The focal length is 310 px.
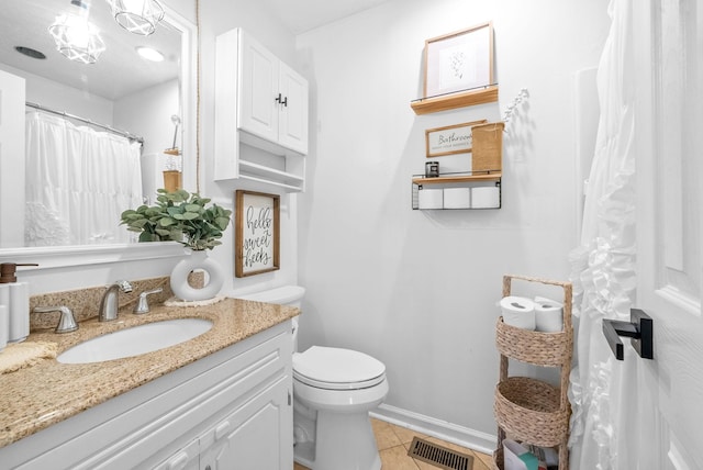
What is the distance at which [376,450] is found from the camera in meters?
1.50

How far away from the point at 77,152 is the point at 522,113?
1.88 meters

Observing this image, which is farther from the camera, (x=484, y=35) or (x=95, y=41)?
(x=484, y=35)

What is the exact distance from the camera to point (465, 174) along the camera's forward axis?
1643 mm

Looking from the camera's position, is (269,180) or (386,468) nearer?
(386,468)

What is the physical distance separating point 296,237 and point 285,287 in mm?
359

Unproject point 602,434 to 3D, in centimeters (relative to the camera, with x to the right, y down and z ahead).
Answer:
(78, 62, 96)

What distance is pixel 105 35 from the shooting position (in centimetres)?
118

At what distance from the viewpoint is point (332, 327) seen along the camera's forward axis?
205 centimetres

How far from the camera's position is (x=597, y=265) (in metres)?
1.02

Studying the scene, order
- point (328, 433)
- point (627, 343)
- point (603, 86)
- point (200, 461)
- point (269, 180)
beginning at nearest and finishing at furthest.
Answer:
point (627, 343) < point (200, 461) < point (603, 86) < point (328, 433) < point (269, 180)

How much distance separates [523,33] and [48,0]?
1938 mm

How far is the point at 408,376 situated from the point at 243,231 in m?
1.27

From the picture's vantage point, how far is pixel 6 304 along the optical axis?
83cm

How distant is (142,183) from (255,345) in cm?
84

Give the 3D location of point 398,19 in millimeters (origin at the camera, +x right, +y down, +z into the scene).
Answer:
(275, -1273, 1822)

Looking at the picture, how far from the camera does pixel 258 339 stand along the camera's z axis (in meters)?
1.03

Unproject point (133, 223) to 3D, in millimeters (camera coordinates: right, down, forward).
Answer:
(-845, -45, 1197)

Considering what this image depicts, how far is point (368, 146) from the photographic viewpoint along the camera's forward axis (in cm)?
192

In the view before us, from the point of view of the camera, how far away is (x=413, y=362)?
1810 mm

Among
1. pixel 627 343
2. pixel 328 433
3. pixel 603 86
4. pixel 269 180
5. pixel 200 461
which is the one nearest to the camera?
pixel 627 343

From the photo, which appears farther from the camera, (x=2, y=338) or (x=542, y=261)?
(x=542, y=261)

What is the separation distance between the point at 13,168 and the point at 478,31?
200 centimetres
